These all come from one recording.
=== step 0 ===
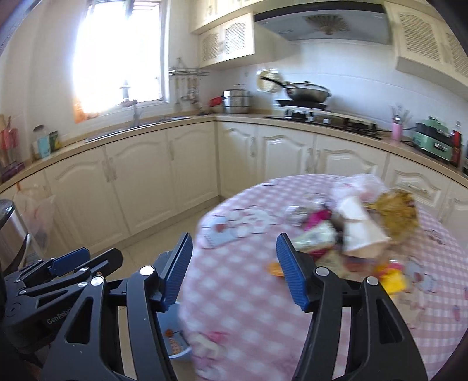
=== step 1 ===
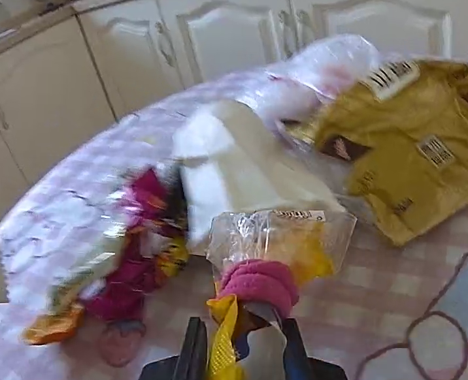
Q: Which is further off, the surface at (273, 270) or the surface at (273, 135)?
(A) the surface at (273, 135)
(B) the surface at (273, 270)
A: A
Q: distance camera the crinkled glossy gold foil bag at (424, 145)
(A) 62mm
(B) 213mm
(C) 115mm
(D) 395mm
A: B
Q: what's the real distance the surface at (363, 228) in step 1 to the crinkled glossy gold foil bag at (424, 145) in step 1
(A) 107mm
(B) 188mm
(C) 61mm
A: C
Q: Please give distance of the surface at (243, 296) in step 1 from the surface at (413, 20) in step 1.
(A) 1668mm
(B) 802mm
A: B
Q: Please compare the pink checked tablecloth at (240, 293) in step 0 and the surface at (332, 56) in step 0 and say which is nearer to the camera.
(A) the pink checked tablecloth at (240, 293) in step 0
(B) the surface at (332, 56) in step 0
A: A
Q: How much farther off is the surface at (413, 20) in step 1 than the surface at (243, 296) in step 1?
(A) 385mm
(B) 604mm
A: B
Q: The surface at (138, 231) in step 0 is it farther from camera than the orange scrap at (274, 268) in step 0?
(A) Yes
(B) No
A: A
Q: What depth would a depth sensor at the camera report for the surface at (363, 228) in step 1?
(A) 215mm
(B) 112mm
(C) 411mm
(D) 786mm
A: A
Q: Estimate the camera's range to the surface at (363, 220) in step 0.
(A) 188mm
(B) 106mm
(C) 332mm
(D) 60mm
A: A
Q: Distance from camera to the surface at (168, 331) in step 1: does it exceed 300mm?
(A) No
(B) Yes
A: A
